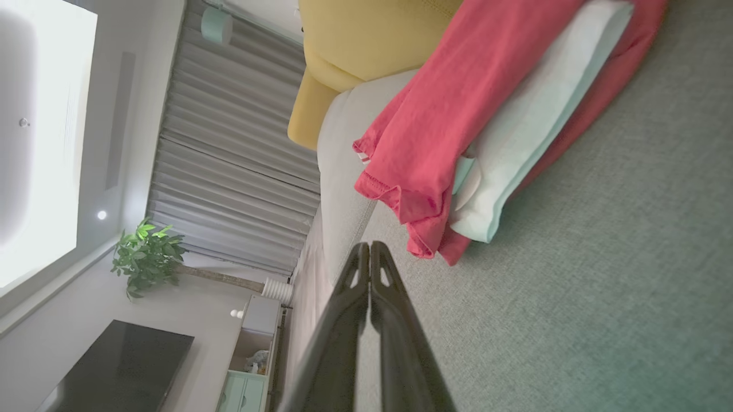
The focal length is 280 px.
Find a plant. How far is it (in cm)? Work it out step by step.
Pixel: (146, 255)
Edges: (112, 268), (179, 244)
Size in pixels = √((179 − 112)² + (268 − 244)²) = 71 px
Actual size ≈ 71.5 cm
Depth = focal length × actual size ÷ size in pixels = 280 × 71.5 ÷ 71 = 282.0 cm
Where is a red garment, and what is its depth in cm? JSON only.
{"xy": [502, 32], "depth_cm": 14.7}
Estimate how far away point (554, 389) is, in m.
0.12
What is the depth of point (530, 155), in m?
0.14
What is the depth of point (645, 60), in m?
0.12
